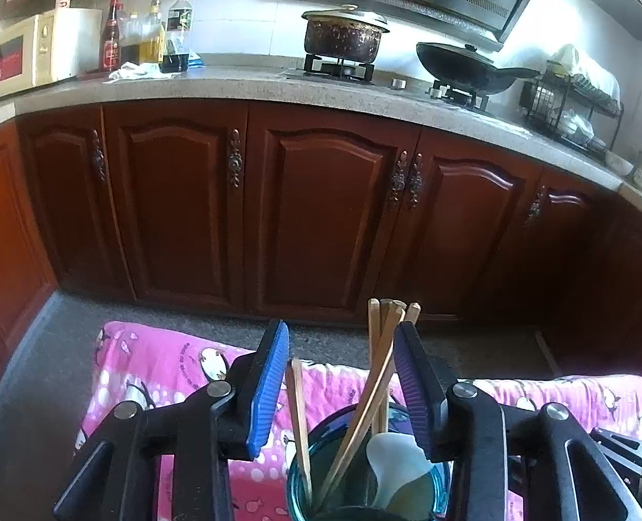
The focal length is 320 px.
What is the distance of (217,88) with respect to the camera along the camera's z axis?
1.977 feet

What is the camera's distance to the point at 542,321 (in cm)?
112.2

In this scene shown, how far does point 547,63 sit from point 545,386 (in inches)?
53.34

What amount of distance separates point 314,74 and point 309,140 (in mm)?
262

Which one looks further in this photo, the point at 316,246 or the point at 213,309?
the point at 213,309

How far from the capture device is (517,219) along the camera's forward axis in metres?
0.827

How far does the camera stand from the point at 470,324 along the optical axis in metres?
1.113

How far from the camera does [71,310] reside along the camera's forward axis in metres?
0.962

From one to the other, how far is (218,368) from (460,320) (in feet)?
3.278

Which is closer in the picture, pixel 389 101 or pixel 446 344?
pixel 389 101

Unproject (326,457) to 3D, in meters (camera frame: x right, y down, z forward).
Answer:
(0.002, 0.154, 0.217)

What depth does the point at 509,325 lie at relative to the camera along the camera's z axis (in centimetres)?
114.5

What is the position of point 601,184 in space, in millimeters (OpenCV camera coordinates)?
(918, -248, 731)

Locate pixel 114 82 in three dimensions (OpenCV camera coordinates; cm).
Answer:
(-51.7, -43.0, 57.6)

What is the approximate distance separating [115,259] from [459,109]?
3.684ft

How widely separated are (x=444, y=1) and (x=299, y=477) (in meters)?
1.347

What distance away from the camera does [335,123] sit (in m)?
0.677

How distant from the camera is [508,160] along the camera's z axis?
2.353 ft

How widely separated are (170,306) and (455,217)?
3.154 feet

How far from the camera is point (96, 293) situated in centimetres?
100.0

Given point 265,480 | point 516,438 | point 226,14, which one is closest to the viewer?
point 516,438

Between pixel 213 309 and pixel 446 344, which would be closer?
pixel 213 309

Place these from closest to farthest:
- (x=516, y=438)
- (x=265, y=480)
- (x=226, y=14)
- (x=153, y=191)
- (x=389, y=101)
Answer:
(x=516, y=438) < (x=265, y=480) < (x=389, y=101) < (x=153, y=191) < (x=226, y=14)
